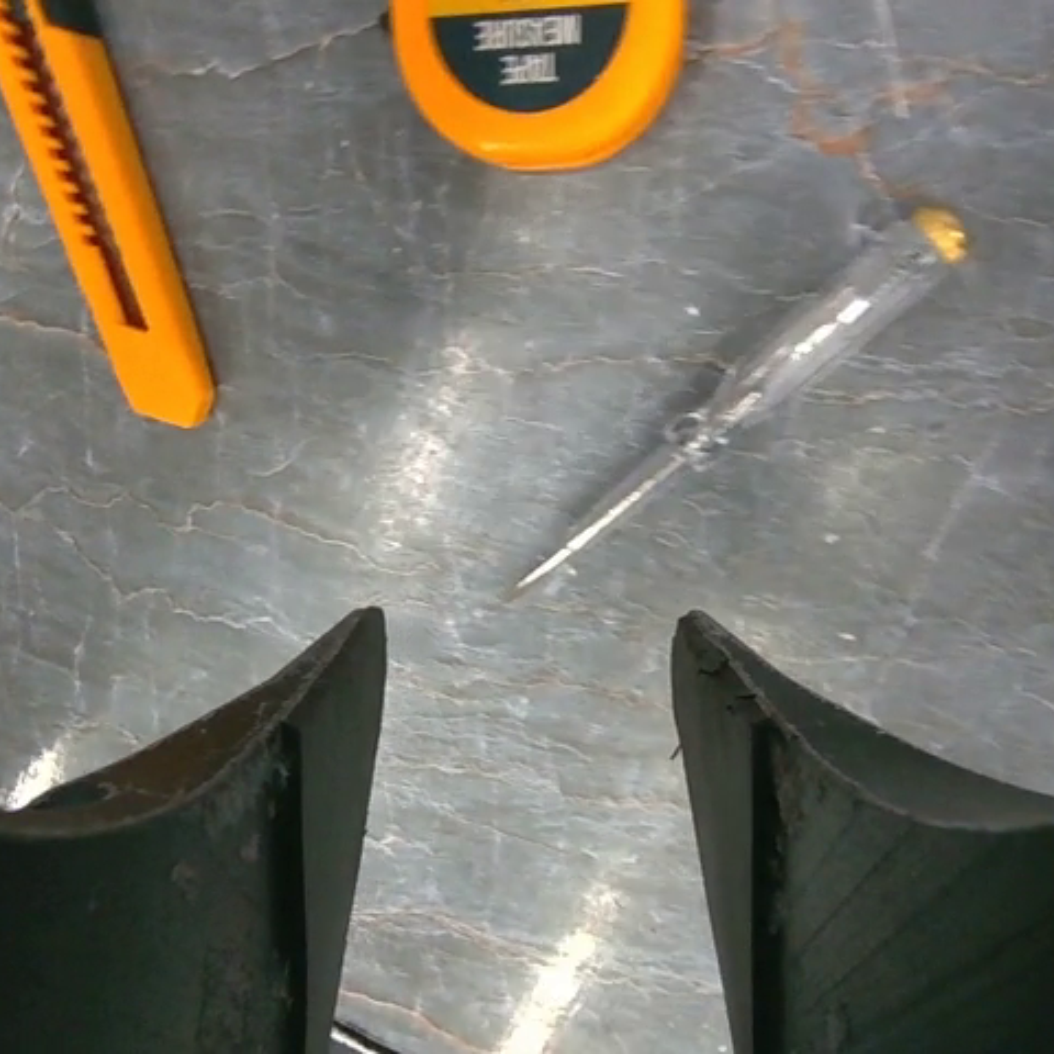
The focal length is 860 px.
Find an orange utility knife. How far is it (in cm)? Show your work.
Location: (93, 203)
Opposite edges: (55, 224), (152, 185)
Apparent span = √((152 - 55)² + (224 - 185)²) = 105 px
Actual span ≈ 2.6 cm
Distance from the camera = focal length × actual span / apparent span = 860 × 2.6 / 105 = 21.3 cm
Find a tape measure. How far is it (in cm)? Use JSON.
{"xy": [539, 62], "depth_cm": 16.9}
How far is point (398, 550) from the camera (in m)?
0.228
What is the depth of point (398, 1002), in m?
0.275
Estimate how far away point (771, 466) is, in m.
0.203
